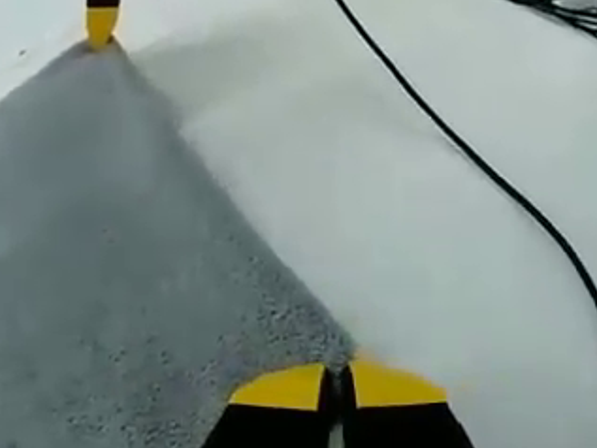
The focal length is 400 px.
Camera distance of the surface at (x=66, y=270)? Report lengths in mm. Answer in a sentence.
Along the camera's viewing axis, the surface at (x=66, y=270) is 170 mm out.
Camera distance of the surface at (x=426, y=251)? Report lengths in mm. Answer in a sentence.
Along the camera's viewing axis, the surface at (x=426, y=251) is 182 mm out.
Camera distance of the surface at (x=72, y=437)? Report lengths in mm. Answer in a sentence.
Along the camera's viewing axis, the surface at (x=72, y=437) is 126 mm out.
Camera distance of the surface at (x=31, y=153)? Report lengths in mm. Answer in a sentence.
Along the camera's viewing axis, the surface at (x=31, y=153) is 215 mm out.
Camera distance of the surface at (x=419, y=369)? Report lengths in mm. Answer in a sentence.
Along the camera's viewing axis, the surface at (x=419, y=369) is 150 mm out.
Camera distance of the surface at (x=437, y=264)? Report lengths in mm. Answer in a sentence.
Along the camera's viewing axis, the surface at (x=437, y=264) is 177 mm out.
